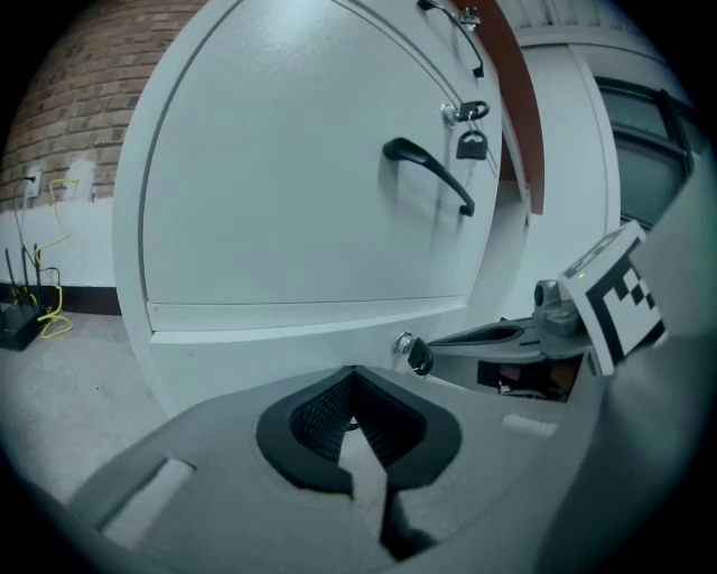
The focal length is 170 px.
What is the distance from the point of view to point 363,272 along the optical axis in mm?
92

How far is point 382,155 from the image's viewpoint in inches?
2.92

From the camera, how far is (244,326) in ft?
0.211

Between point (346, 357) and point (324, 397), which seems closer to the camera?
point (324, 397)

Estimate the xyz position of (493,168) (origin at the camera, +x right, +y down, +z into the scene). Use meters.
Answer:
(0.183, -0.151, 0.157)

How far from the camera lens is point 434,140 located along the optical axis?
3.52 inches

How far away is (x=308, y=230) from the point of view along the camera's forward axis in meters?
0.068

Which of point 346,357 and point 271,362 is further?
point 346,357

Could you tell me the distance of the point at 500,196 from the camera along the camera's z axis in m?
0.507

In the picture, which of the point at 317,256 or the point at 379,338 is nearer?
the point at 317,256

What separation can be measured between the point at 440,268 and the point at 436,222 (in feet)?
0.145

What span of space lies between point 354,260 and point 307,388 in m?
0.069

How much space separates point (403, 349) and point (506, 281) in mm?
656

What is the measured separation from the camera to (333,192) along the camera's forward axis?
2.68 inches

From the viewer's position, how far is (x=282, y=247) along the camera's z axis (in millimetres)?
65

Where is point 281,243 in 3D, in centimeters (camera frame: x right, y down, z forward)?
(-2.9, -1.6, 6.4)

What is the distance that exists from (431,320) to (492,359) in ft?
0.223

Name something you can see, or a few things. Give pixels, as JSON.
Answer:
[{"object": "key", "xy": [421, 358]}]
